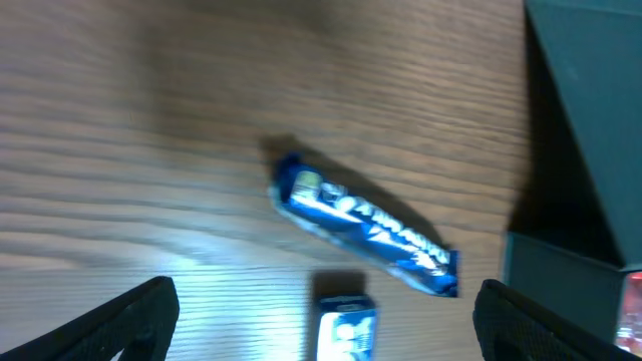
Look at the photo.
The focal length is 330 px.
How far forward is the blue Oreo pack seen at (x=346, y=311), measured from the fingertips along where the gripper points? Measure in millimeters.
71 mm
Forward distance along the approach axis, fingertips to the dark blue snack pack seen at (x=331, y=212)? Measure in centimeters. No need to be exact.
8 cm
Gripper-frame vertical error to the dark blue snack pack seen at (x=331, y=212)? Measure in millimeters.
down: 23 mm
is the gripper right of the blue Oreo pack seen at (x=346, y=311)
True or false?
false
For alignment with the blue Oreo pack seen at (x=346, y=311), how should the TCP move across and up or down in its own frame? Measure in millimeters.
right: 15 mm and down: 85 mm
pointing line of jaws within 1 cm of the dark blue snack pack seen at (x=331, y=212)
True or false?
false
